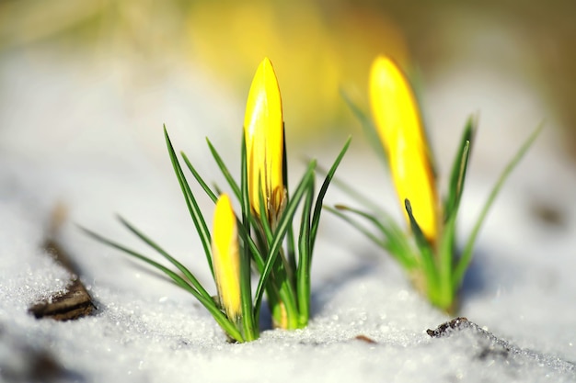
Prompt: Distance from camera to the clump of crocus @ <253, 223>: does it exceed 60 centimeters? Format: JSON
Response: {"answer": false}

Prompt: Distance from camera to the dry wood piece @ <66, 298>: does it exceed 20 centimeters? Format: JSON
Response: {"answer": true}

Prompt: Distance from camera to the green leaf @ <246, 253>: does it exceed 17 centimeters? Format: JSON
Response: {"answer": true}

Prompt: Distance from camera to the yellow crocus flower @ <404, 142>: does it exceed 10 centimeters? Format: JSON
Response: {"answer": true}

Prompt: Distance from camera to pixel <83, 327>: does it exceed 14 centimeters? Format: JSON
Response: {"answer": true}

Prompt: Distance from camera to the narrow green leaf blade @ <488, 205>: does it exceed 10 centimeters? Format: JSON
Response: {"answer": true}

